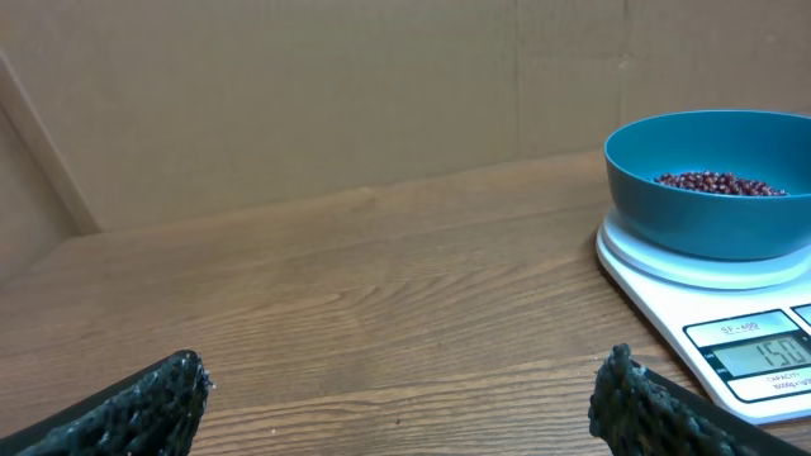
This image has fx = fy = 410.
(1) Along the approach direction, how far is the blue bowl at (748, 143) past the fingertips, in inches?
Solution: 11.2 in.
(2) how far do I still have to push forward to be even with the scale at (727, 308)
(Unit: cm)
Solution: 15.2 cm.
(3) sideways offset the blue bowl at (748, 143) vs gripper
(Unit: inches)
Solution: Right by 11.8 in.
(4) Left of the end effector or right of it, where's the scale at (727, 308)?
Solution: Right.
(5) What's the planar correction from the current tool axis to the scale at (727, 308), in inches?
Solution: Right by 8.5 in, then down by 3.8 in.
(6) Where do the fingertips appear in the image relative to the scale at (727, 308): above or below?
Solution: Below.
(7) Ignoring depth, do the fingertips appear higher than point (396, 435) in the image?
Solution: Yes.
